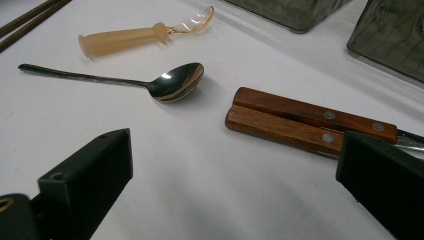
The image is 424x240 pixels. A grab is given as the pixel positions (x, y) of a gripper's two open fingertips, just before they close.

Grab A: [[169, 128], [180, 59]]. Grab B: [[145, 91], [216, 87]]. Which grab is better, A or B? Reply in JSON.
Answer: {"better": "A", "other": "slips"}

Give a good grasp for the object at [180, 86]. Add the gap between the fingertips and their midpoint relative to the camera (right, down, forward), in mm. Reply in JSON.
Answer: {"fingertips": [[170, 61], [186, 125]], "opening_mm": 69, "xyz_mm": [-26, -23, 164]}

